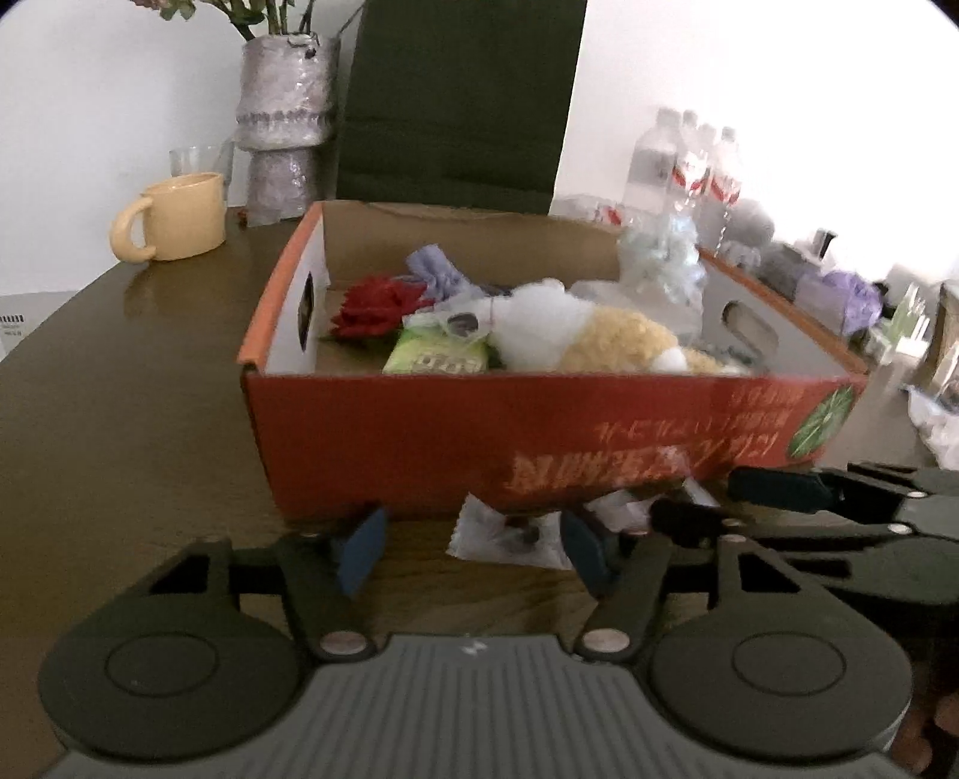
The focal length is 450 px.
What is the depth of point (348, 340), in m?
0.27
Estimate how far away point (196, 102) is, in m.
0.46
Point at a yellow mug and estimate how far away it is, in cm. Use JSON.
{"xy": [184, 212], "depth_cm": 34.5}
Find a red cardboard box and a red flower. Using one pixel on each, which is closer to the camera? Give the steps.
Red cardboard box: pixel (347, 436), depth: about 14.0 cm
Red flower: pixel (374, 307), depth: about 25.4 cm
Comparison: 14.0 < 25.4
Closer to the camera: red cardboard box
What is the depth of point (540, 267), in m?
0.36
